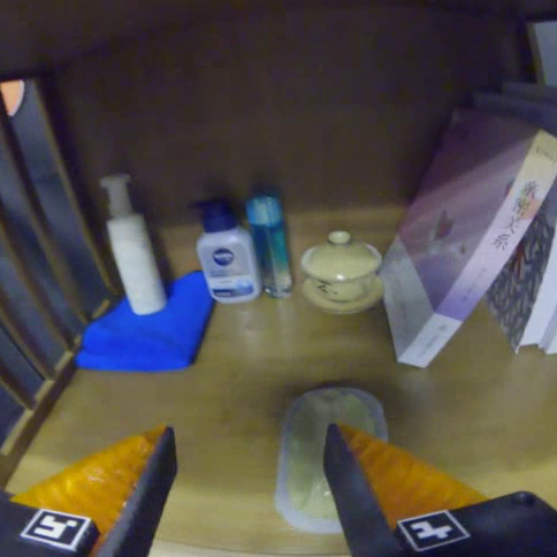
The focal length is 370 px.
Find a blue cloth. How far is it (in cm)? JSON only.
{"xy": [151, 332], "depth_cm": 36.8}
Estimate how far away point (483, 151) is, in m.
0.235
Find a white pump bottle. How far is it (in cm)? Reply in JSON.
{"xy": [134, 257], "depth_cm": 39.1}
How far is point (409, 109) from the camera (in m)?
0.305
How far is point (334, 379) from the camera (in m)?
0.306
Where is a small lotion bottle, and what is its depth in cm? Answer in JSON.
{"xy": [228, 262], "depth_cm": 39.1}
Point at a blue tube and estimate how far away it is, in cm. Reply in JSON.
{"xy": [268, 239], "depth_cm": 38.1}
